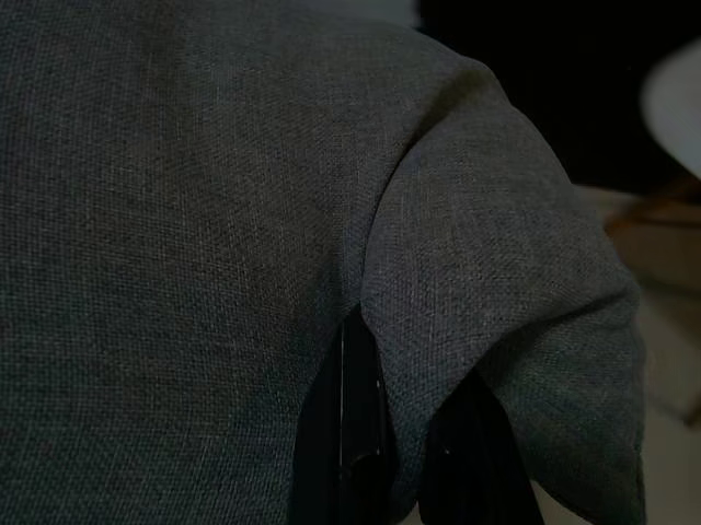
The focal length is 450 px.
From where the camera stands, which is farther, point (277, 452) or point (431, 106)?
point (431, 106)

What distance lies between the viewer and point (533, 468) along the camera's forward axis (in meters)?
0.101

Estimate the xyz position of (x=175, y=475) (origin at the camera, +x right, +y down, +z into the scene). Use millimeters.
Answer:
(-32, 40, 80)

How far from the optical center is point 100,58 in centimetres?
10.0

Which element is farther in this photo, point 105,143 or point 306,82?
point 306,82

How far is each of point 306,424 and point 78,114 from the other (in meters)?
0.078

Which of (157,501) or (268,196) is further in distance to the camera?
(268,196)

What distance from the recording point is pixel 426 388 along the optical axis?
7.2 centimetres

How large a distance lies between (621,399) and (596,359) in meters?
0.014

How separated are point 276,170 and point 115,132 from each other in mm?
37

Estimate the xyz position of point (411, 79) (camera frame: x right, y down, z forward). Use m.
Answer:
(0.019, -0.056, 0.141)

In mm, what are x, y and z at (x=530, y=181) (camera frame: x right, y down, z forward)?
(46, -19, 112)

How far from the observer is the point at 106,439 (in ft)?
0.250

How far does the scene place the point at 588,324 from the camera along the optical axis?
101 millimetres

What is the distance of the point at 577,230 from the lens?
0.103 meters

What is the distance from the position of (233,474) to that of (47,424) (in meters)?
0.033

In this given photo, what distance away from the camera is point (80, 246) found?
83 millimetres

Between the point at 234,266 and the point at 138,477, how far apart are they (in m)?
0.043

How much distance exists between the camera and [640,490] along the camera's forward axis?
0.110 metres

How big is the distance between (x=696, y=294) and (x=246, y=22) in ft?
3.321

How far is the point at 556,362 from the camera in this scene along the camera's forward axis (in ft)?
0.316
